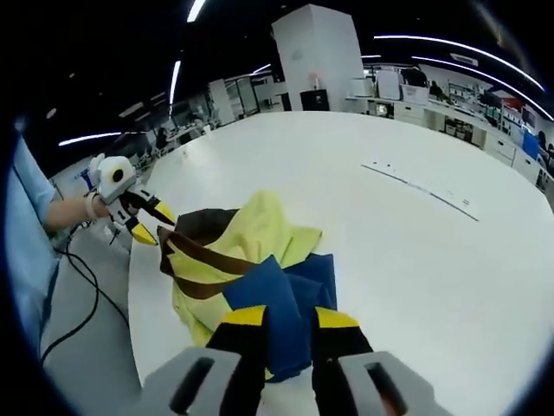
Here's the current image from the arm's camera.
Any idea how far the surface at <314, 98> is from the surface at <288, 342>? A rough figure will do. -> They're about 2.7 metres apart.
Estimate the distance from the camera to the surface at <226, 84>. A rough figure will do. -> Approximately 4.3 metres.
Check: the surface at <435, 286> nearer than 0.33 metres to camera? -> Yep.
